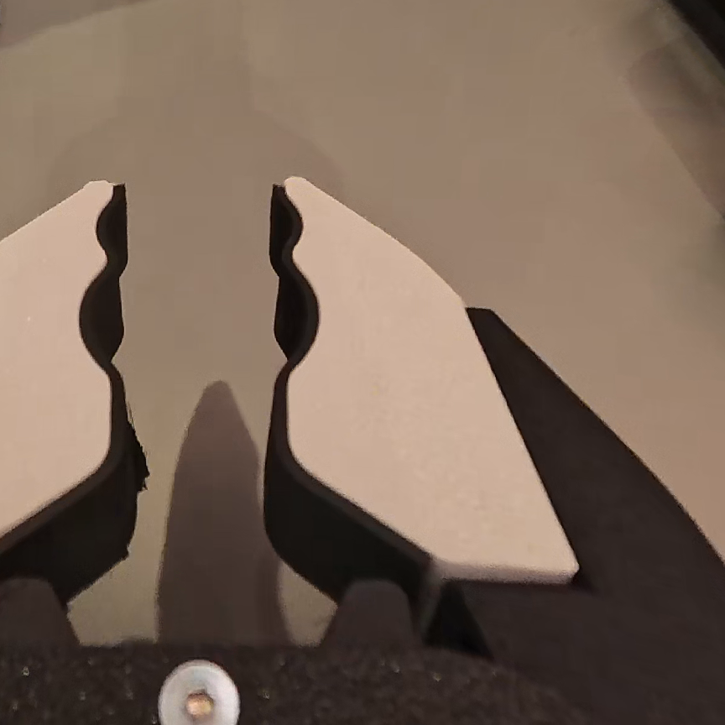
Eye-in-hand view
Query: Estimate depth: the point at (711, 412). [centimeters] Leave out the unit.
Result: 19.5
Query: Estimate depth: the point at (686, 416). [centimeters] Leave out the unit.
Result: 19.4
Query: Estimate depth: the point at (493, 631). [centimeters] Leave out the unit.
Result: 6.7
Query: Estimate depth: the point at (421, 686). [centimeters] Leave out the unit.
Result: 5.8
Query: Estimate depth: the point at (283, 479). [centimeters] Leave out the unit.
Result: 7.5
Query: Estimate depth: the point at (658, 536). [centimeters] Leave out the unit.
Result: 7.8
